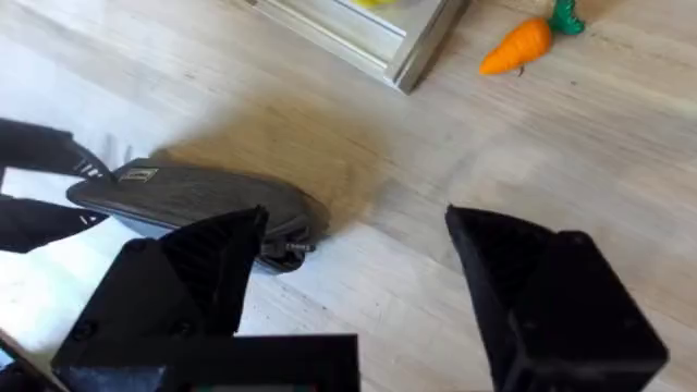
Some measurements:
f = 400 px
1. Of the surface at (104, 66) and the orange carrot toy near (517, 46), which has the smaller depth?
The orange carrot toy near (517, 46) is closer.
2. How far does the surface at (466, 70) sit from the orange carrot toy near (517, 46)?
It comes to 4.7 cm.
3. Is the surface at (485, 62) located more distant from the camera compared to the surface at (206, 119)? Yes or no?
No
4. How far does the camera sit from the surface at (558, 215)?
I'd estimate 31.9 cm.
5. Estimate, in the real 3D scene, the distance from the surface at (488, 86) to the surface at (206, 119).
That's roughly 28.4 cm.
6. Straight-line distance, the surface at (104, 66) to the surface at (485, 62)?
Around 42.8 cm, point to point.
